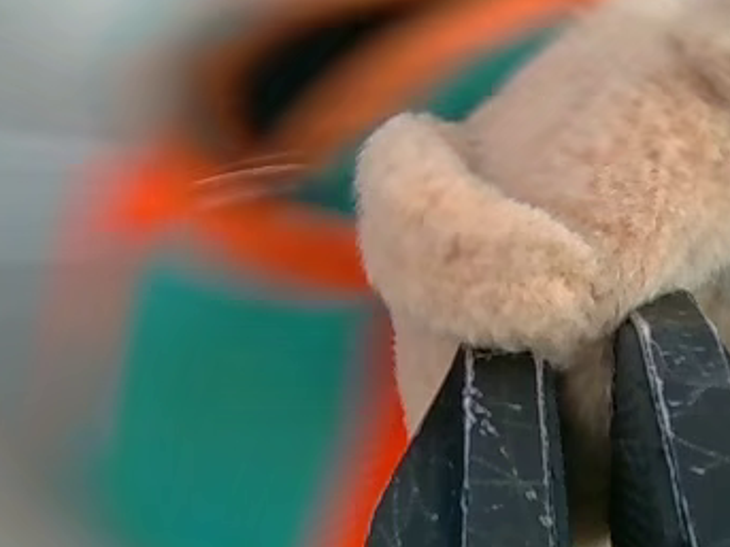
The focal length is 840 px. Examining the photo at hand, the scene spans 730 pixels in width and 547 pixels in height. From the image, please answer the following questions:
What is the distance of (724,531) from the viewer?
57 millimetres

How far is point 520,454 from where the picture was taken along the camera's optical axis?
0.212 ft

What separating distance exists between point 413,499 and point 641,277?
0.100 ft

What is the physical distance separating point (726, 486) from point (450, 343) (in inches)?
1.11

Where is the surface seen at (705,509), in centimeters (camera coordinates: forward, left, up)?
(5.8, -2.5, -1.7)

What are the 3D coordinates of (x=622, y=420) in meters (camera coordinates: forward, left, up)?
(0.072, -0.023, -0.013)

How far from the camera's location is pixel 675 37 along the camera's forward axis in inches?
3.38

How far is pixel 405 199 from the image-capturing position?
85 mm

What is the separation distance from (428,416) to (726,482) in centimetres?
2.5

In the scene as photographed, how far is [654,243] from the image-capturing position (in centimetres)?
7.8

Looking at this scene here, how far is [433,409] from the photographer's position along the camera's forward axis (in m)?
0.072

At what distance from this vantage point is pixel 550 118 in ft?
0.295

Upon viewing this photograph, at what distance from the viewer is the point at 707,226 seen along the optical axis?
0.081 metres

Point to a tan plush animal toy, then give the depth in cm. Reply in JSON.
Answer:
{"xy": [620, 243], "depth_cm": 7.7}
